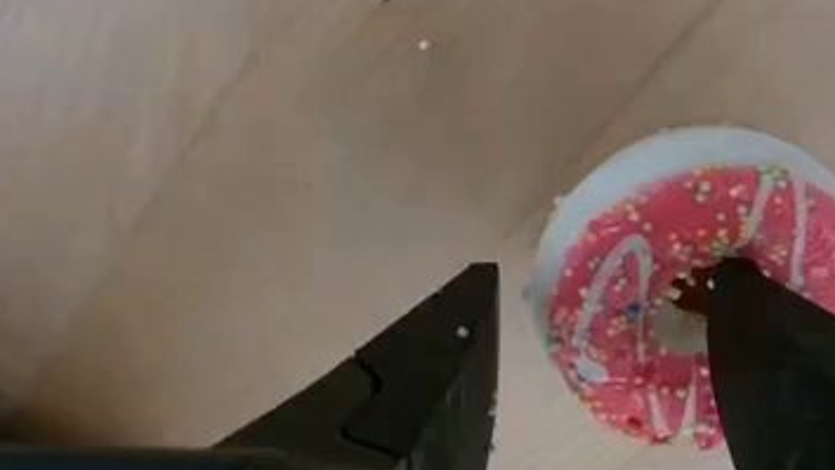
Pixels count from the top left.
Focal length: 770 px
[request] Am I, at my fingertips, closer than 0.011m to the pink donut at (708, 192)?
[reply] no
